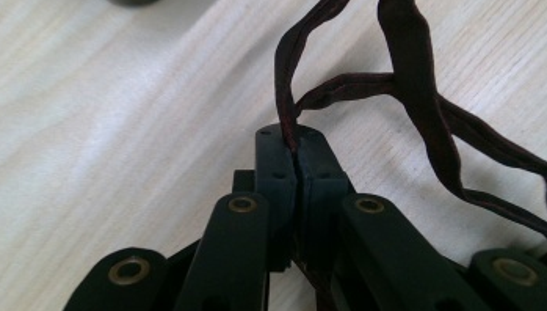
<question>Compute the depth of the spot at pixel x=52, y=264 in camera coordinates.</question>
<answer>12.0 cm</answer>
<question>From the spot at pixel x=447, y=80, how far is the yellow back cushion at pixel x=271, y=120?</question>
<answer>There isn't a yellow back cushion in this view.</answer>
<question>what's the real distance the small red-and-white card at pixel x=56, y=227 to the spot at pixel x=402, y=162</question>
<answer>This photo doesn't show any small red-and-white card.</answer>
<question>How far does the camera sit from the spot at pixel x=323, y=157?</question>
<answer>9.1 cm</answer>
<question>Give me the depth of the strap at pixel x=409, y=66.</question>
<answer>9.4 cm</answer>
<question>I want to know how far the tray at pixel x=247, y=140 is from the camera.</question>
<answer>I can't see the tray here.</answer>
